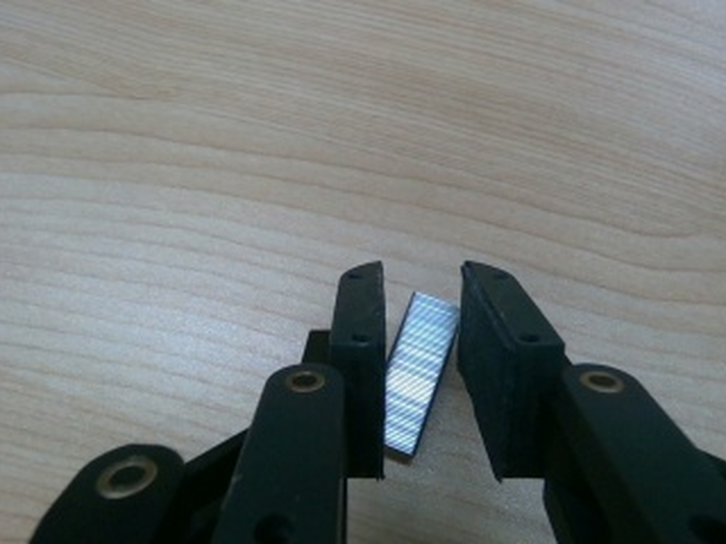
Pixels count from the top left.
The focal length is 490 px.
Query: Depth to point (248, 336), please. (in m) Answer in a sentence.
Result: From the viewpoint of this photo, point (248, 336) is 0.12 meters away.
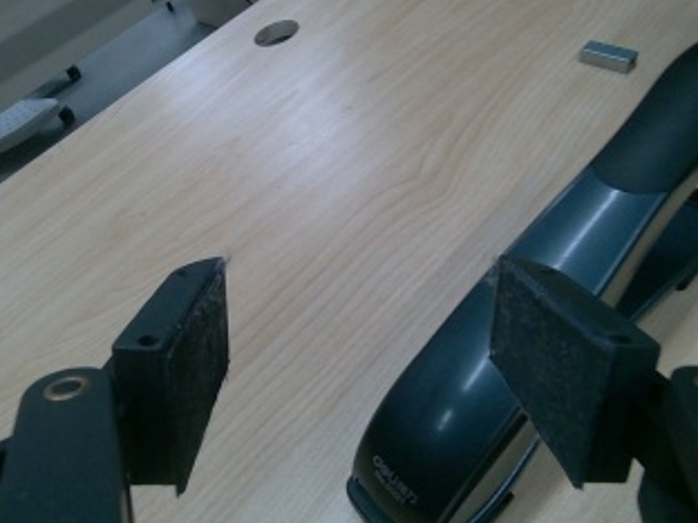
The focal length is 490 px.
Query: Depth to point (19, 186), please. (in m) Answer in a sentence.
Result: From the viewpoint of this photo, point (19, 186) is 0.44 meters away.
